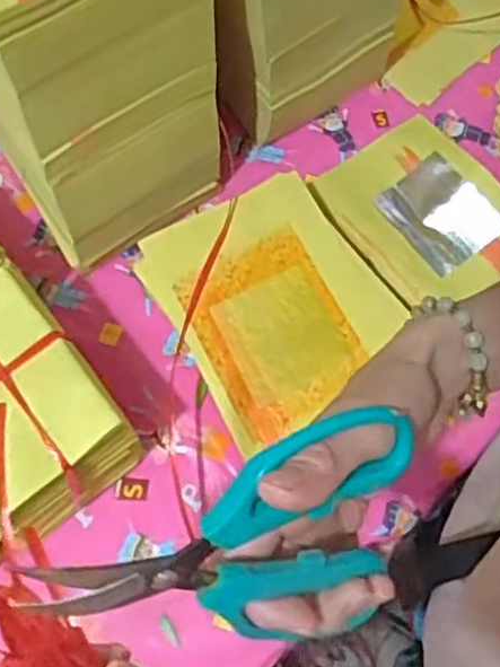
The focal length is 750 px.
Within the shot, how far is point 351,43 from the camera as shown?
663 millimetres

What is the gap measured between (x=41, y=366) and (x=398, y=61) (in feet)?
1.615

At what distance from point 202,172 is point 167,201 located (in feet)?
0.141

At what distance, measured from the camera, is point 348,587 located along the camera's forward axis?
318 mm

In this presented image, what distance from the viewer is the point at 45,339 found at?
0.578 meters

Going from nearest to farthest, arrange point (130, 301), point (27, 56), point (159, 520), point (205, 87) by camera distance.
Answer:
point (27, 56) → point (205, 87) → point (159, 520) → point (130, 301)

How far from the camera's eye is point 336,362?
2.066ft

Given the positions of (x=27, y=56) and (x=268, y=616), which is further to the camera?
(x=27, y=56)

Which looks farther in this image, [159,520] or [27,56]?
[159,520]

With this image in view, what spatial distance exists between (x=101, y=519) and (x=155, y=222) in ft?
0.864

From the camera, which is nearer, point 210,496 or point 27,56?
point 27,56

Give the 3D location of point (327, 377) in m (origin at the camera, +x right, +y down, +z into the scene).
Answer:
(0.064, 0.035, 0.625)

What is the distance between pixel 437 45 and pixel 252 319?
381 millimetres

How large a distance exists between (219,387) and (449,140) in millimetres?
346

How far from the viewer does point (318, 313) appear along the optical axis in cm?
64.7

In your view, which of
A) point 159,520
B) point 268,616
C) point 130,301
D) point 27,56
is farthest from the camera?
point 130,301

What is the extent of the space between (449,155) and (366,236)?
0.125 m

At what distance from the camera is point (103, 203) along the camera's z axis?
2.091 feet

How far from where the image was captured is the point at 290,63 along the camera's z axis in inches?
24.98

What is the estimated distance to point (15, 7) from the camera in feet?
1.425

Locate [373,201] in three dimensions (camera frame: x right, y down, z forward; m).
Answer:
(0.122, -0.130, 0.729)

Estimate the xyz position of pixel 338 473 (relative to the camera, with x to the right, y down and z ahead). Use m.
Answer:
(0.031, 0.048, 0.274)

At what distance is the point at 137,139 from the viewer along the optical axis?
59.7 centimetres
